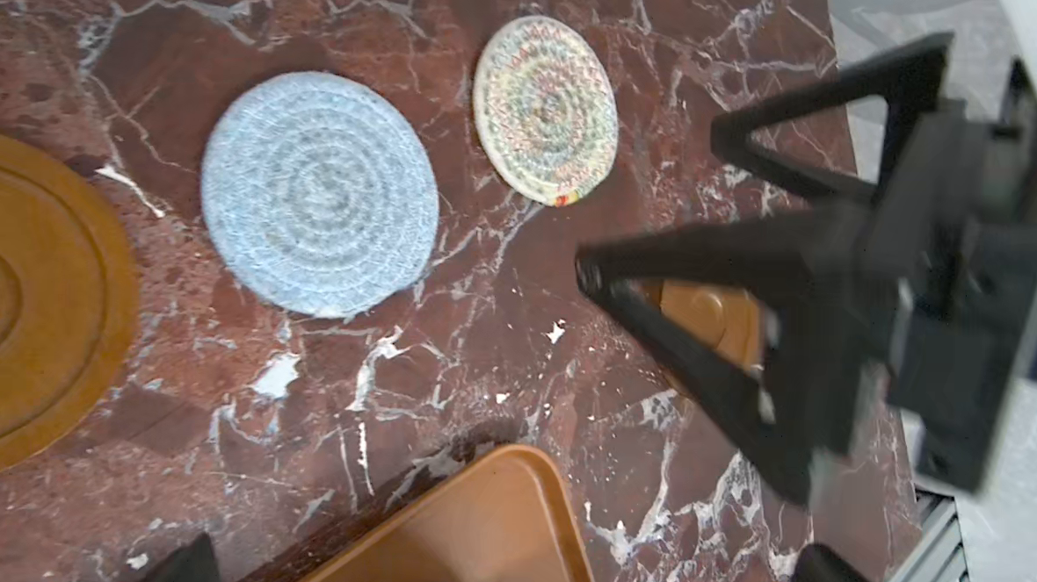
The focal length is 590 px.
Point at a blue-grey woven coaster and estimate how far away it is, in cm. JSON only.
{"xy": [320, 197], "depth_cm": 26.7}
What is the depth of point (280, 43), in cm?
26.9
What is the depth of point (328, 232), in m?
0.268
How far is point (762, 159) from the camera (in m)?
0.228
